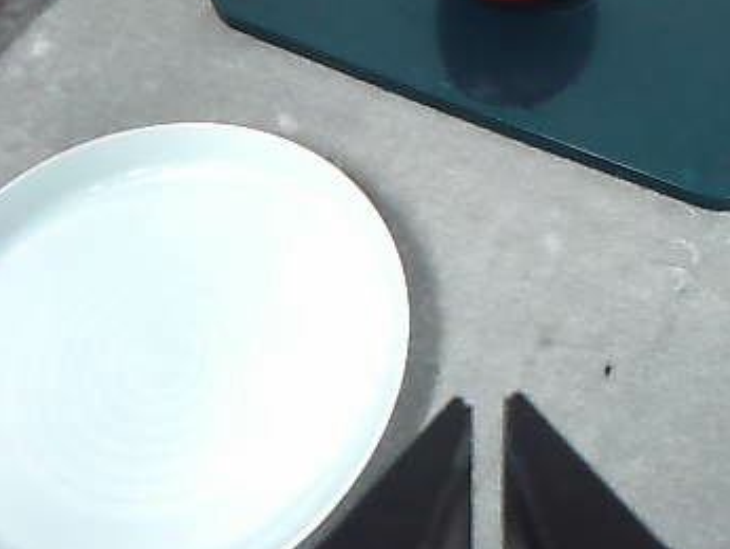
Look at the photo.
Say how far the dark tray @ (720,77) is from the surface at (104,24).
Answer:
The distance is about 0.278 m.
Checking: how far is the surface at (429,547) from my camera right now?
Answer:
0.087 m.
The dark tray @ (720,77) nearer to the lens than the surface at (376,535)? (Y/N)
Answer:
N.
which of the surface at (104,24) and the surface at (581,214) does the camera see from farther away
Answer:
Farther: the surface at (104,24)
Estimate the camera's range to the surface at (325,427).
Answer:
Somewhere near 0.332 m.
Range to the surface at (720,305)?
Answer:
Estimated at 0.339 m.
